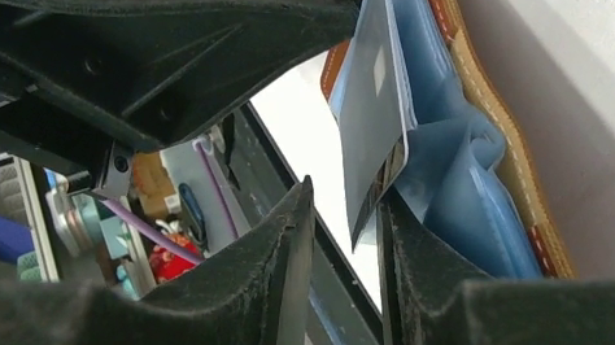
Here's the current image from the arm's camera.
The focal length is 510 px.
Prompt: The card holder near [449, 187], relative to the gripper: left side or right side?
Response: Hmm, right.

